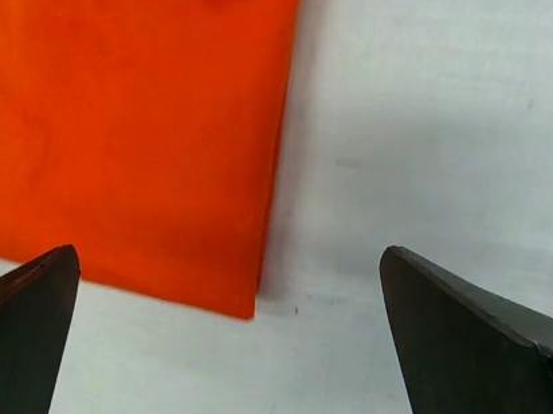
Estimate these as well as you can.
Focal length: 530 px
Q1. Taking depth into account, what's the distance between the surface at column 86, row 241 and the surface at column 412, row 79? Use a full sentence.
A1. The distance separating the surface at column 86, row 241 and the surface at column 412, row 79 is roughly 16 cm.

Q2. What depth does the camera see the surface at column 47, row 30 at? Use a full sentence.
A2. Along the camera's viewing axis, the surface at column 47, row 30 is 23 cm out.

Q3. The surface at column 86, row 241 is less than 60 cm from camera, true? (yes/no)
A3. yes

